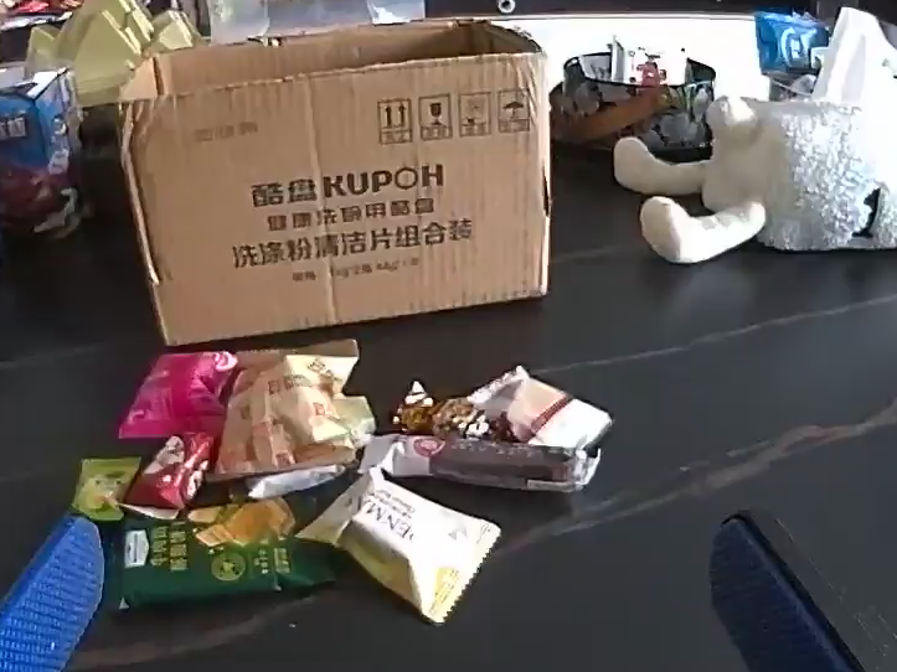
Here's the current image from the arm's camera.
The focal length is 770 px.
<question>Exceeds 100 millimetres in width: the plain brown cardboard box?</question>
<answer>Yes</answer>
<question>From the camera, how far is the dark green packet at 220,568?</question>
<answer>285 millimetres</answer>
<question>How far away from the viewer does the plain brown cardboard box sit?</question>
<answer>409 millimetres</answer>
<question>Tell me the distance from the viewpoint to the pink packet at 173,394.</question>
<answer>363 millimetres</answer>
